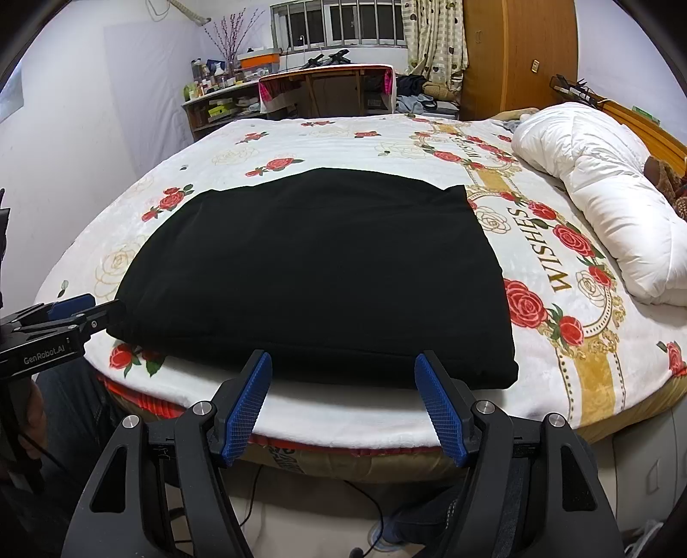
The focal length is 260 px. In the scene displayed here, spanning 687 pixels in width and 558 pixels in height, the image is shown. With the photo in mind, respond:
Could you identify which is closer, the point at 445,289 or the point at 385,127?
the point at 445,289

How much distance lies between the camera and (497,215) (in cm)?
47.7

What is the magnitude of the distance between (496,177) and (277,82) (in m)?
1.557

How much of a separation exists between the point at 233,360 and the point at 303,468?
6.21 inches

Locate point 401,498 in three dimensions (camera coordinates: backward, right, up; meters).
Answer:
(-0.424, 0.127, -0.449)

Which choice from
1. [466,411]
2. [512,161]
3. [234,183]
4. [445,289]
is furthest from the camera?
[512,161]

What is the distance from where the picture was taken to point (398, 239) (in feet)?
0.943

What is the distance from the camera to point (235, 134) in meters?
1.031

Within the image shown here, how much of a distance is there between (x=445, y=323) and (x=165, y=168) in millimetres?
1000

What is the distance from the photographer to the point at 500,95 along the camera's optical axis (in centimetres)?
98.0

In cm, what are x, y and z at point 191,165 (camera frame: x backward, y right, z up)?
(-75.3, -53.4, 43.5)

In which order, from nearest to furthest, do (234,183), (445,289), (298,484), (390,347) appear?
(390,347), (445,289), (298,484), (234,183)

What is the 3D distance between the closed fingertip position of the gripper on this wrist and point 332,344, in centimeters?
9.6

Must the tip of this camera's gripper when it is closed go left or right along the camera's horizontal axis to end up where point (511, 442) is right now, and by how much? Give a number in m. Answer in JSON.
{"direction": "right", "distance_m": 0.047}

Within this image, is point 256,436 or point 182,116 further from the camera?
point 182,116

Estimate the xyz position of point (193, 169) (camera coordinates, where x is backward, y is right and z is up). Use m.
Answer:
(-0.732, -0.504, 0.405)

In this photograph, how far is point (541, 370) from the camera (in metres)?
0.235

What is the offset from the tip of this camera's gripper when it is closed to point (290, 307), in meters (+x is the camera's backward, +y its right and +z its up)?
(-0.114, -0.049, 0.019)

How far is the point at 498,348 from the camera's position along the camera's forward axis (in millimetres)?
205

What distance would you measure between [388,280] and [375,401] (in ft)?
0.397

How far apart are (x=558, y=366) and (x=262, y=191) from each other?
19.31 inches

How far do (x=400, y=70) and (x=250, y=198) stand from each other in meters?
1.978

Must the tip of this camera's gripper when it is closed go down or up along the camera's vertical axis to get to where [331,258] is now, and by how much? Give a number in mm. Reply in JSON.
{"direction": "up", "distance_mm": 67}

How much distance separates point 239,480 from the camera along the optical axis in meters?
0.426

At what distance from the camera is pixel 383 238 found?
0.289 meters

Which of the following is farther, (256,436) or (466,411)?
(256,436)

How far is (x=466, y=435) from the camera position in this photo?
0.206 feet
